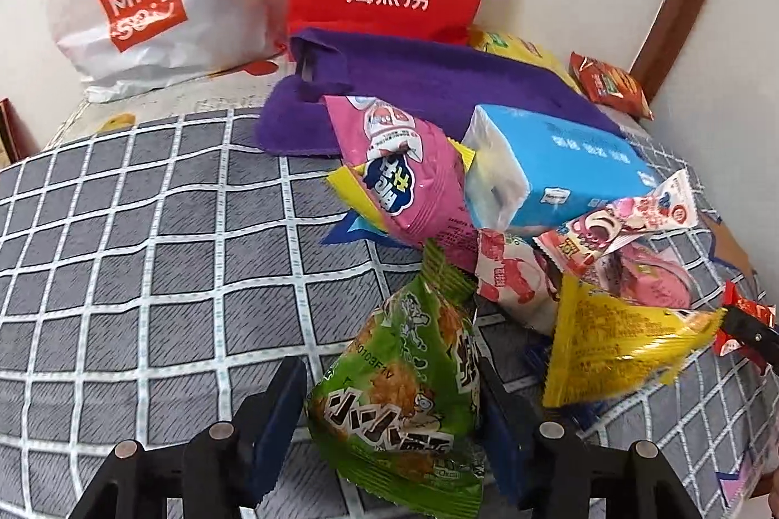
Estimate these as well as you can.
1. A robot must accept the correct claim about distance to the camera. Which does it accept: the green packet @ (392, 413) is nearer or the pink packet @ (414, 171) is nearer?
the green packet is nearer
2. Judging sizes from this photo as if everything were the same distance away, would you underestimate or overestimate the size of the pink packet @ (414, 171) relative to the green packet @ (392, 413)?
underestimate
